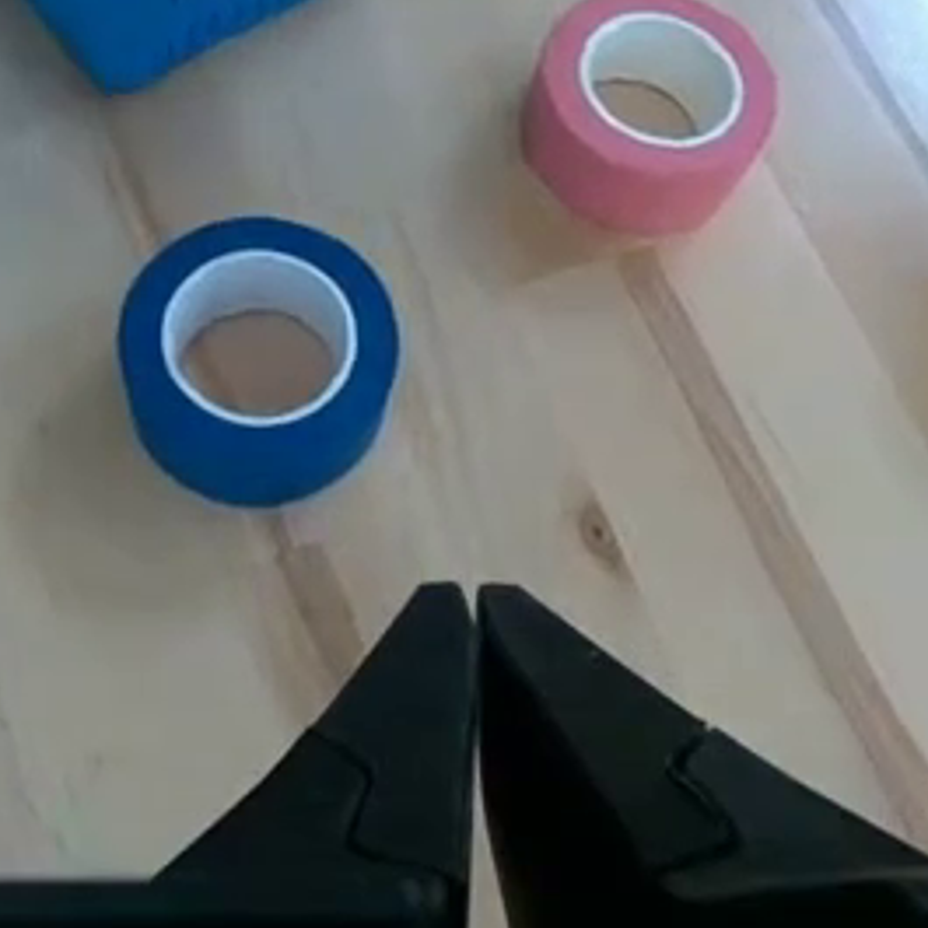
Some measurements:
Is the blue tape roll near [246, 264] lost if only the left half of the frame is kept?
No

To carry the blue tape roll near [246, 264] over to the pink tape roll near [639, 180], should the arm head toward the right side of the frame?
Yes

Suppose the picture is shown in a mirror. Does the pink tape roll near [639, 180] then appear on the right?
No

